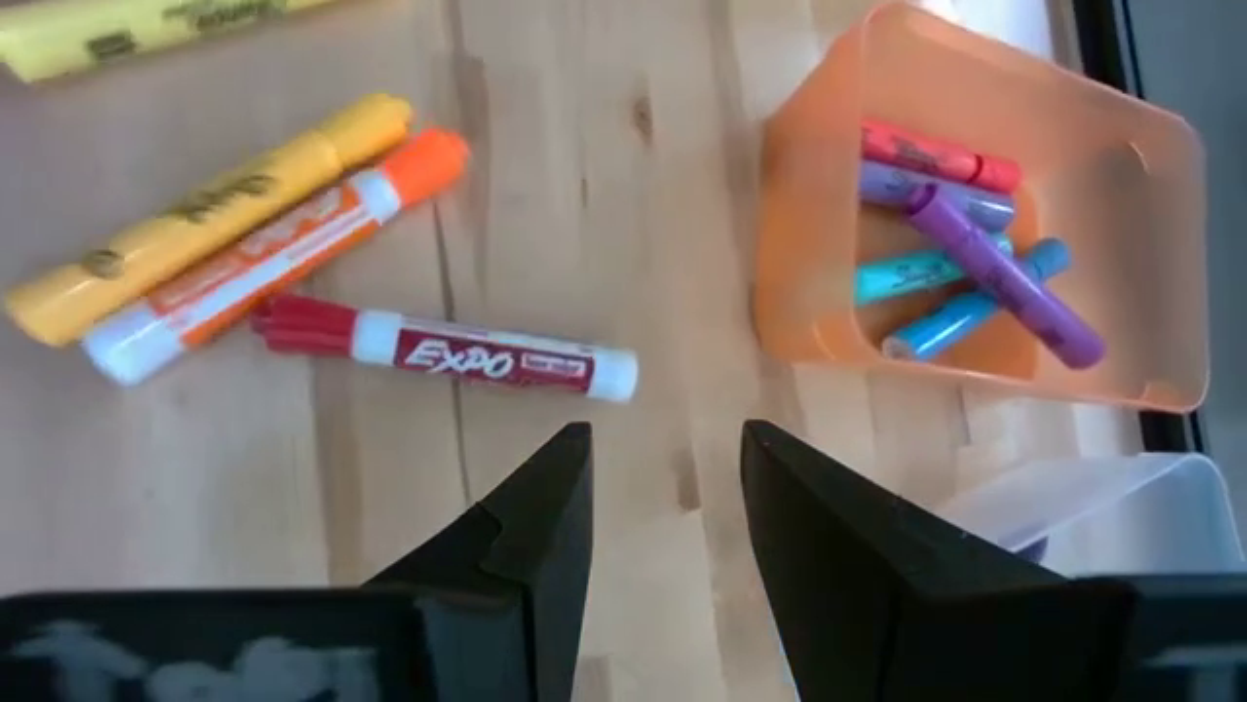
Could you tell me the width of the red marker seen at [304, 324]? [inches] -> About 0.6 inches across.
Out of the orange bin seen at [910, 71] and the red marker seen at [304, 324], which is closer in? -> The red marker, it seems.
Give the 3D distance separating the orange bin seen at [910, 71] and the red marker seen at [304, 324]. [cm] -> It's about 23.6 centimeters.
